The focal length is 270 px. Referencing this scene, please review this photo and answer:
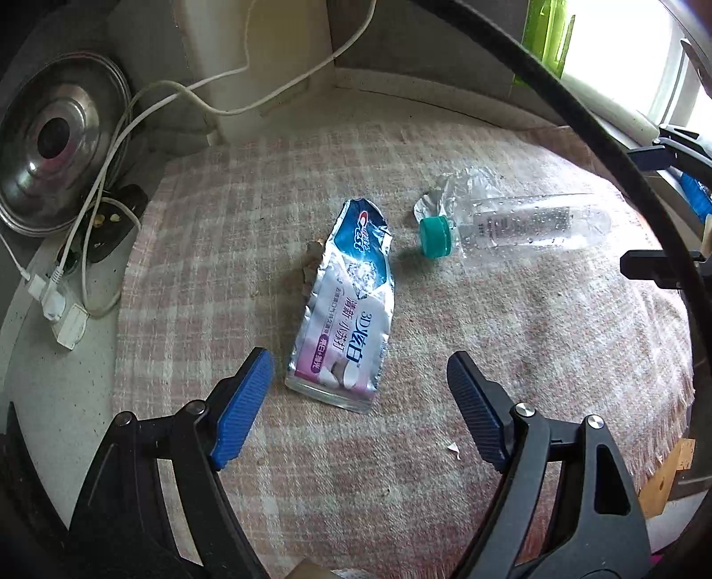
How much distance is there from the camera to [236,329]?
7.48 inches

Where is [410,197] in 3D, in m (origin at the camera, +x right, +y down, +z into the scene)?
(0.052, -0.084, 0.257)

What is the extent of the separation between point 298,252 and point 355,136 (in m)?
0.189

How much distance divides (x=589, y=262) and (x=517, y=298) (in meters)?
0.108

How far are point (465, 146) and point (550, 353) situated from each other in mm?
275

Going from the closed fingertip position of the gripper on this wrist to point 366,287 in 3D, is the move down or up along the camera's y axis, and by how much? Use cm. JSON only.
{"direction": "up", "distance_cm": 3.2}

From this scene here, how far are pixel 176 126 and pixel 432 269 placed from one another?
1.369 ft

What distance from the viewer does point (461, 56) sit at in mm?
307

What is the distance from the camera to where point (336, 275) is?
175mm

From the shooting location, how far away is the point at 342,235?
190 mm

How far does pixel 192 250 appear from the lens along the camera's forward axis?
0.752ft

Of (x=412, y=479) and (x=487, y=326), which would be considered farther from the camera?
(x=487, y=326)

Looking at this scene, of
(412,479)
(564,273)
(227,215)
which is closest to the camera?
(412,479)

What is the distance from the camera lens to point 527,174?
0.281 m

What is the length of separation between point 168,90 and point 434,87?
419 mm

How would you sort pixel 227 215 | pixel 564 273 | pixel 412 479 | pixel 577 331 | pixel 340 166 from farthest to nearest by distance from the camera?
1. pixel 340 166
2. pixel 227 215
3. pixel 564 273
4. pixel 577 331
5. pixel 412 479

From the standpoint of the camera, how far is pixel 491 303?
0.196 meters

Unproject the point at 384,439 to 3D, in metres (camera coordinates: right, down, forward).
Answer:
(0.017, 0.097, 0.151)

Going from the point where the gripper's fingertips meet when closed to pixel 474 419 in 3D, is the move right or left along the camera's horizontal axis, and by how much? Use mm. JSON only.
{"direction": "right", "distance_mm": 41}

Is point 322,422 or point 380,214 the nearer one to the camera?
point 322,422

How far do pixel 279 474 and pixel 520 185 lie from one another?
0.362 m

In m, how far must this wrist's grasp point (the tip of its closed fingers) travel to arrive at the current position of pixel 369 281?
0.067

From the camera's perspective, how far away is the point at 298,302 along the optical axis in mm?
202

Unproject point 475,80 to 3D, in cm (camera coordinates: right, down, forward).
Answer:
(19.5, -33.4, 33.3)

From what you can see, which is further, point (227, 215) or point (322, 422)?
point (227, 215)

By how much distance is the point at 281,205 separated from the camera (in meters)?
0.255

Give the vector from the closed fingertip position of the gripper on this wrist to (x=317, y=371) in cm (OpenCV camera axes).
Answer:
(-2.3, 1.9, 3.0)
